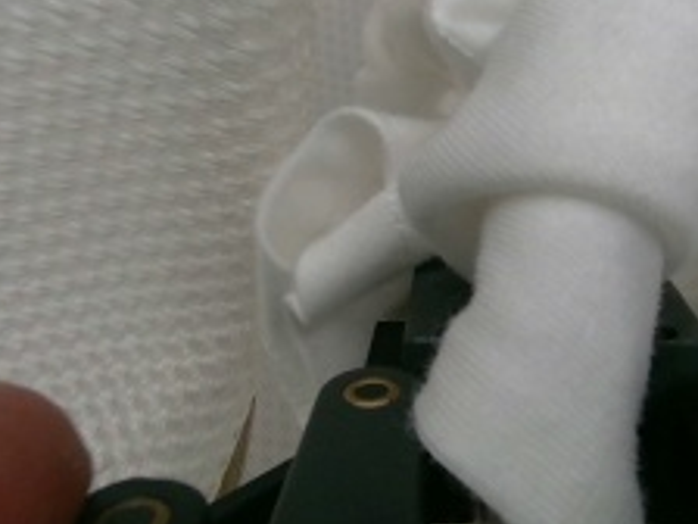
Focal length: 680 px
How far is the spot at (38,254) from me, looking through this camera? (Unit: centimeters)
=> About 18.4 cm.
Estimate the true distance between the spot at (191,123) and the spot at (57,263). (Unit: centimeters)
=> Looks like 4.9 cm.
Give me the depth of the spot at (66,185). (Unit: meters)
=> Roughly 0.188 m.
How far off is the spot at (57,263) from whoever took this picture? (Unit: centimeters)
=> The spot at (57,263) sits about 18.4 cm away.
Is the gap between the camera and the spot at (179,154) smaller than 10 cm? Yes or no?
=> no
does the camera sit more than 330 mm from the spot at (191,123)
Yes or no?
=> no
